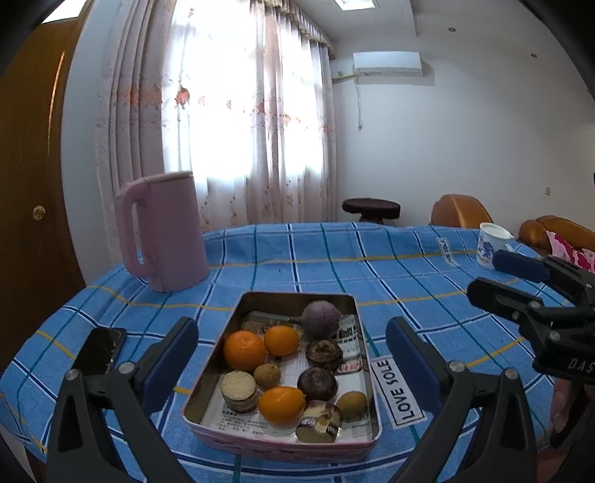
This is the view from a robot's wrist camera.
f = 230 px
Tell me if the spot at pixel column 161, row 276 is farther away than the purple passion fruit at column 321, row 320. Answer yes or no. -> yes
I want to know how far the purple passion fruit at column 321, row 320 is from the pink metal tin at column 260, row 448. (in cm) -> 15.4 cm
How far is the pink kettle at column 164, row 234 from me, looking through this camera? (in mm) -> 351 mm
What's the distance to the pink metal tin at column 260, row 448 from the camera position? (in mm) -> 117 mm
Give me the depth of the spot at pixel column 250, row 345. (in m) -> 0.217 m
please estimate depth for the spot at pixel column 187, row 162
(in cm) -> 95.1 cm
